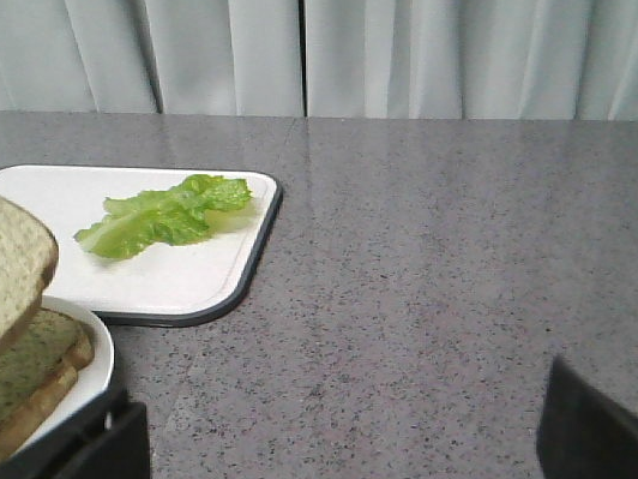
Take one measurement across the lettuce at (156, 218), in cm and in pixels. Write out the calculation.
Physical span ≈ 14.9 cm
Endpoints: (77, 241), (249, 193)
Span in pixels = √((249 - 77)² + (241 - 193)²) = 179 px
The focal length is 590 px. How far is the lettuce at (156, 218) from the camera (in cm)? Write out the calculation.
Distance from the camera = focal length × physical span / span in pixels = 590 × 14.9 / 179 = 49.1 cm
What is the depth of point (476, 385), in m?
0.36
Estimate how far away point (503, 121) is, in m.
0.74
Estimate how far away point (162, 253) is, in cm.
48.8
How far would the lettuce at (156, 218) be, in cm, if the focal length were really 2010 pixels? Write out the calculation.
Distance from the camera = focal length × physical span / span in pixels = 2010 × 14.9 / 179 = 167.3 cm
